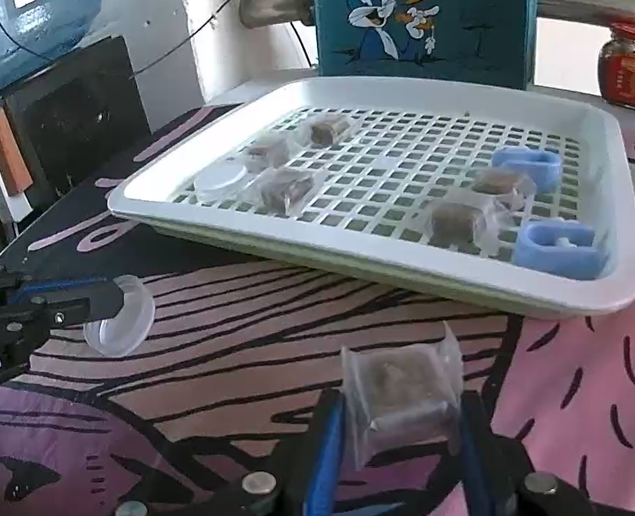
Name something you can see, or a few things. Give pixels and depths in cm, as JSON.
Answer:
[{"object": "light brown cube", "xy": [402, 395], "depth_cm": 11.2}]

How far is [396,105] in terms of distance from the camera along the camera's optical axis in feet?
1.226

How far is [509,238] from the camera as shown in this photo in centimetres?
19.1

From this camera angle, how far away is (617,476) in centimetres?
10.8

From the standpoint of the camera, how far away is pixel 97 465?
0.501 feet

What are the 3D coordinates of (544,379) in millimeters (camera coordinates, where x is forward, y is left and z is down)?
(148, -88, 48)

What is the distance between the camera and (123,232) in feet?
0.988

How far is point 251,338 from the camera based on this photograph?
0.196 m

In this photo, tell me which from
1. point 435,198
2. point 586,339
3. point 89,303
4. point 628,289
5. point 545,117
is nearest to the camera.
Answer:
point 628,289

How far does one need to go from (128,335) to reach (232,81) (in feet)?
1.732

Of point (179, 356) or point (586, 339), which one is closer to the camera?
point (586, 339)

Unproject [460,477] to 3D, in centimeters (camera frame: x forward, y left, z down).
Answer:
(12.6, -4.6, 7.4)

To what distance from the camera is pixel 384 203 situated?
0.812 feet

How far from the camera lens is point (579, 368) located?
147 mm

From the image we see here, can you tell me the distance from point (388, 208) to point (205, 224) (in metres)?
0.102

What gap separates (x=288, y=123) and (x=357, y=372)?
0.310 meters

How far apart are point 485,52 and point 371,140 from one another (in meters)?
0.210

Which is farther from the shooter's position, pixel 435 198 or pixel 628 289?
pixel 435 198
